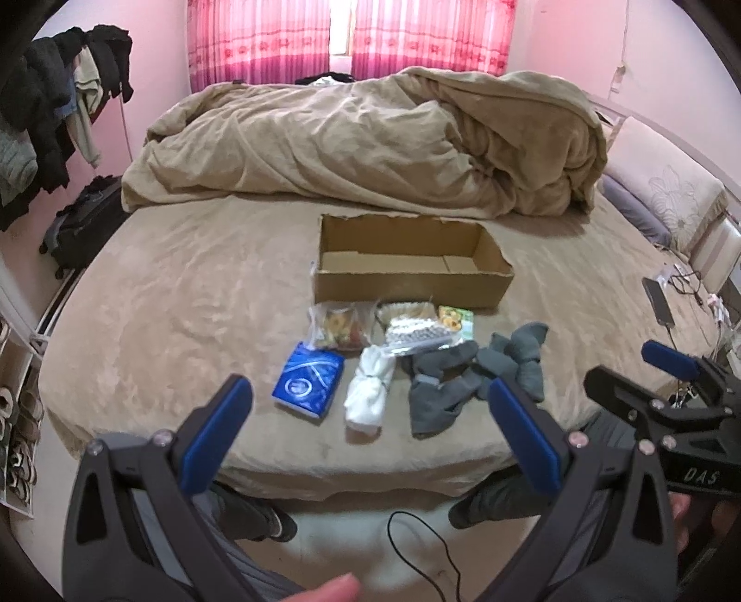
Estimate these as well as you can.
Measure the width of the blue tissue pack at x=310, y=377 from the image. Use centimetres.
approximately 5.8 centimetres
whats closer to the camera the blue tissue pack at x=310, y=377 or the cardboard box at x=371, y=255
the blue tissue pack
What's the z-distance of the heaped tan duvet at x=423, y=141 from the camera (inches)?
approximately 18.6 inches
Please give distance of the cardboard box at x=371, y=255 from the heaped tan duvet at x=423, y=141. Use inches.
approximately 10.1 inches
